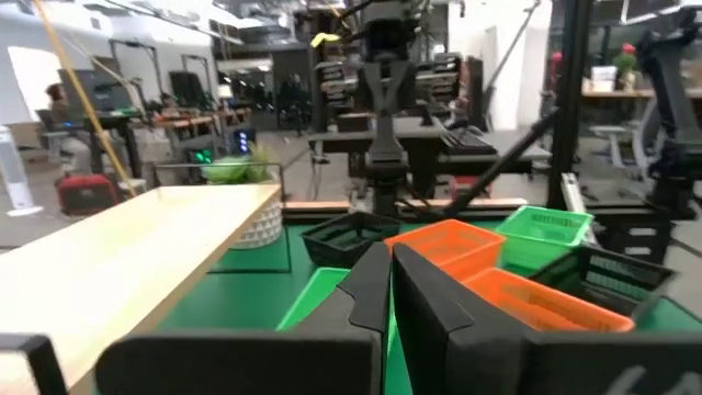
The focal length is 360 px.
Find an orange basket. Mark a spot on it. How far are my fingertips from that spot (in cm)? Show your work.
Where the fingertips would meet: at (387, 262), depth ≈ 11.0 cm
Orange basket: at (456, 245), depth ≈ 60.2 cm
Forward = object depth - fingertip depth = 60.2 - 11.0 = 49.2 cm
Right of the fingertips ≈ 16.4 cm
Down from the fingertips ≈ 5.6 cm
Distance = √(forward² + right² + down²) = √(49.2² + 16.4² + 5.6²) = 52.2 cm
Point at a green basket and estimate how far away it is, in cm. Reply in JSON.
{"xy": [542, 230], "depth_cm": 64.5}
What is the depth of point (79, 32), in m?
3.661
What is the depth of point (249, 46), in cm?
408.4
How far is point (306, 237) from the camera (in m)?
0.576
